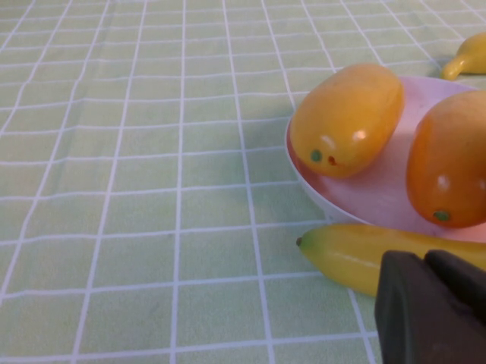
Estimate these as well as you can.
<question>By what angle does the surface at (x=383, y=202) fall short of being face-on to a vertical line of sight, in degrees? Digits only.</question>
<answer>1</answer>
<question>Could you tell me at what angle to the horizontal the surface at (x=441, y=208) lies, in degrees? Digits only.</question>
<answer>86</answer>
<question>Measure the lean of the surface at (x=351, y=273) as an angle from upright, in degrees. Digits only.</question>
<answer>17</answer>
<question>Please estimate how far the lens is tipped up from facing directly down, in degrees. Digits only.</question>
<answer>49</answer>
